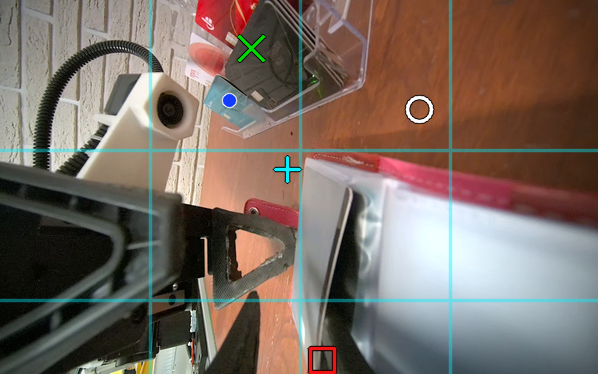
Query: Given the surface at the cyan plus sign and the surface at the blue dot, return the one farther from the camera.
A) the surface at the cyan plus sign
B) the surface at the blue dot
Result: B) the surface at the blue dot
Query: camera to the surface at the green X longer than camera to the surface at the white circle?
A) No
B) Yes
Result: B) Yes
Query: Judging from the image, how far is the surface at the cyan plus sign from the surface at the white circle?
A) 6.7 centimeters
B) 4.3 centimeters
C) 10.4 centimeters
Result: C) 10.4 centimeters
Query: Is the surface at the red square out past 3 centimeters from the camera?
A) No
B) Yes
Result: B) Yes
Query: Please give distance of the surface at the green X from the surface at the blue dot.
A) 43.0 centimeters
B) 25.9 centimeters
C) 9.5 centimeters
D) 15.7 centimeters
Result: C) 9.5 centimeters
